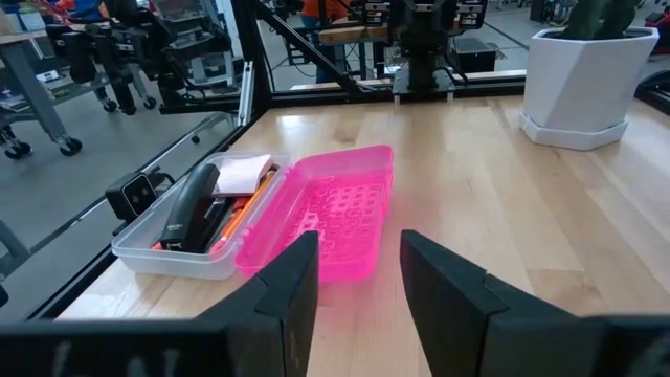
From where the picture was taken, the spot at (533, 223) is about 0.345 m away.
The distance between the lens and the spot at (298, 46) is 0.737 m.
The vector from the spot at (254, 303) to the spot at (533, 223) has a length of 0.358 m.
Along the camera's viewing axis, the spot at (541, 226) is 0.340 m out.
